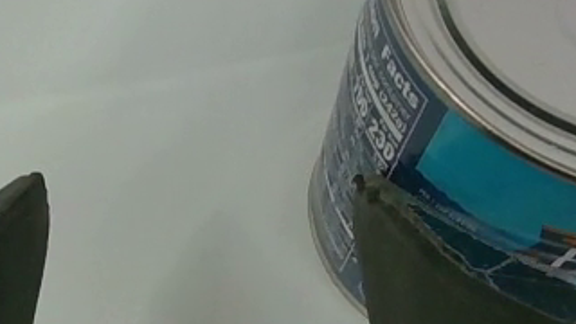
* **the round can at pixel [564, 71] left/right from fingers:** Right 6 cm.
